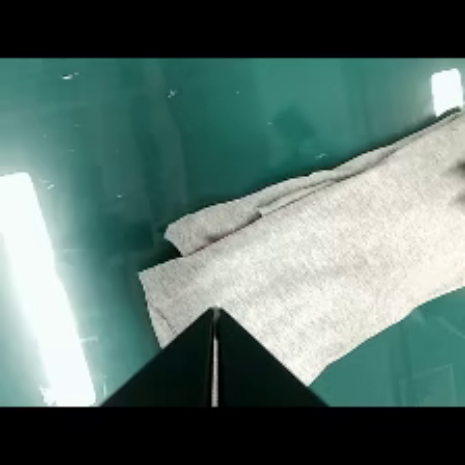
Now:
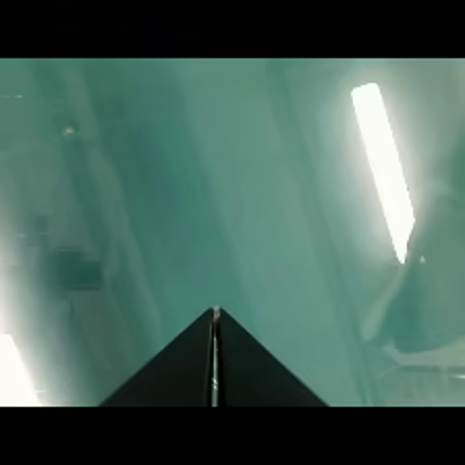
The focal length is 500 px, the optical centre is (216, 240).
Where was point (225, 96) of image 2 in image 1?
[343, 77]
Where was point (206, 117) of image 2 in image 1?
[320, 97]
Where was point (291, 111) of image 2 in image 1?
[411, 100]
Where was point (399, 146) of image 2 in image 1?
out of view
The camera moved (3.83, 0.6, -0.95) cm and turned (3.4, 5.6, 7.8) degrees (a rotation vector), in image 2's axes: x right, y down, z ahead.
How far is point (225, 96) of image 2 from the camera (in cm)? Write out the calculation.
Match in image 1: (343, 77)
Lens distortion: small
With the camera's turn undone = (343, 77) rotated by (-3.4, -5.6, -7.8) degrees = (270, 100)
Parallax in x = 270 - 225 = 45 px
Pixels from centre = 270 - 216 = 54 px
Depth = (focal length * move right - pixels from centre * move ahead) / parallax = (500 * 3.83 - 54 * (-0.95)) / 45 = (1915 - (-51.3)) / 45 = 1966.3 / 45 = 43.7 cm
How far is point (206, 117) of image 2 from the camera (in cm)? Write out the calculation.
Match in image 1: (320, 97)
Lens distortion: small
With the camera's turn undone = (320, 97) rotated by (-3.4, -5.6, -7.8) degrees = (251, 121)
Parallax in x = 251 - 206 = 45 px
Pixels from centre = 251 - 216 = 35 px
Depth = (focal length * move right - pixels from centre * move ahead) / parallax = (500 * 3.83 - 35 * (-0.95)) / 45 = (1915 - (-33.25)) / 45 = 1948.25 / 45 = 43.3 cm
